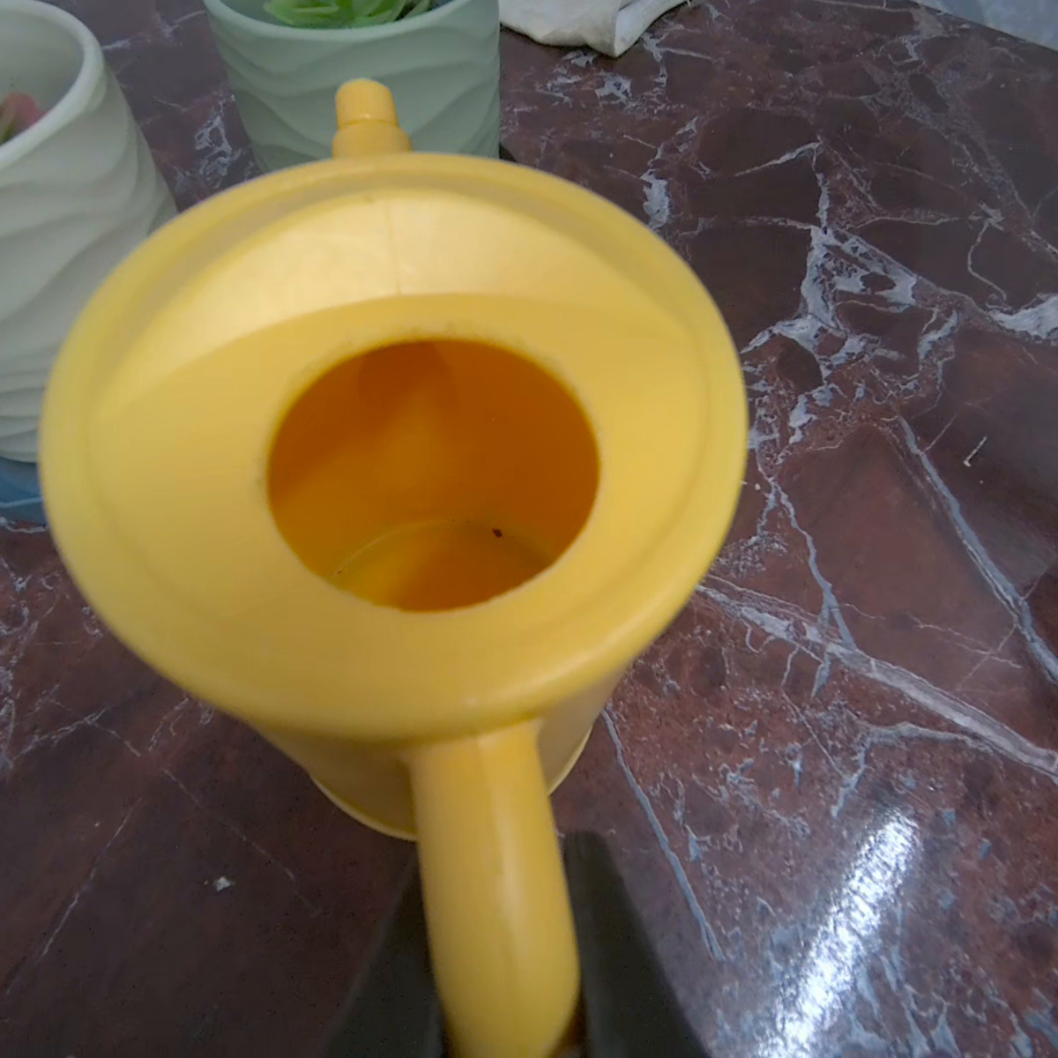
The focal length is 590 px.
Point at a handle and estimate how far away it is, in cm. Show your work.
Position in the image: (493, 883)
Opposite edges: (424, 906), (565, 885)
Apparent span = sqrt((565 - 424)^2 + (906 - 885)^2) = 143 px
Actual span: about 1.4 cm
Distance from the camera = focal length * actual span / apparent span = 590 * 1.4 / 143 = 5.8 cm
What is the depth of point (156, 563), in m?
0.065
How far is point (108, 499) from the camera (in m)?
0.068
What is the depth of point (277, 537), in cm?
6.8
